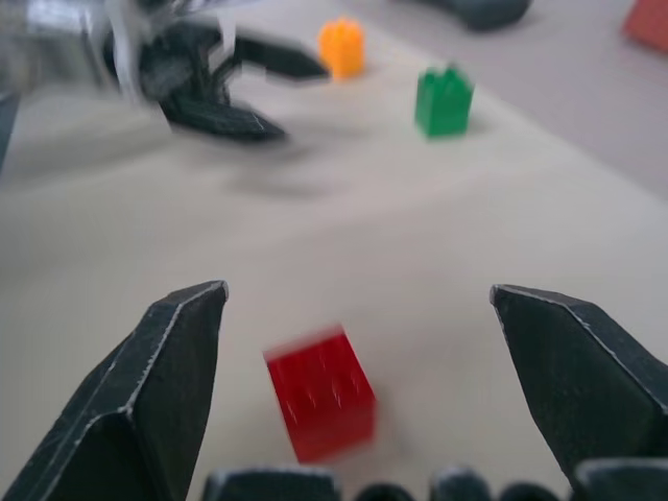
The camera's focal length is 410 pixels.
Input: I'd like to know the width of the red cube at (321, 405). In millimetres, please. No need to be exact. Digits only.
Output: 31
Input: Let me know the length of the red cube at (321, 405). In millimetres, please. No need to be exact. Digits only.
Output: 44
